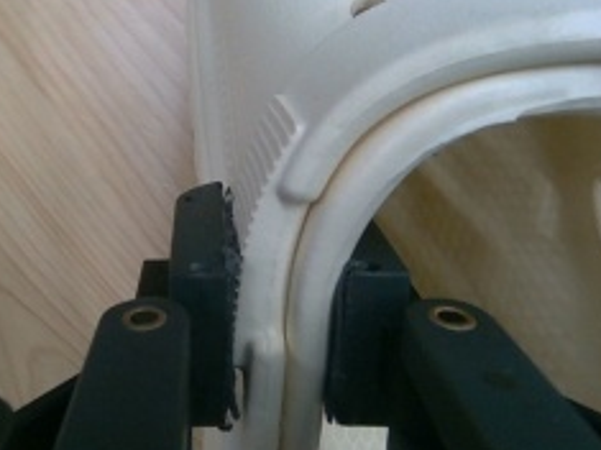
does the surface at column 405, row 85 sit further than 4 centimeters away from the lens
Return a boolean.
true
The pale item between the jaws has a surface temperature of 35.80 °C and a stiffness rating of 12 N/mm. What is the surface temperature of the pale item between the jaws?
35.80 °C
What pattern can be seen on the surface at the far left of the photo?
It has a light wood-grain pattern of fine streaks.
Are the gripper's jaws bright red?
No, they're black.
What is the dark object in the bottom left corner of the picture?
It is one of the gripper's black fingers.
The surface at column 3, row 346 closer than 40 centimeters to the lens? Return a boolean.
true
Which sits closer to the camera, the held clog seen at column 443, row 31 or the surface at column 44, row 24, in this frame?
held clog seen at column 443, row 31
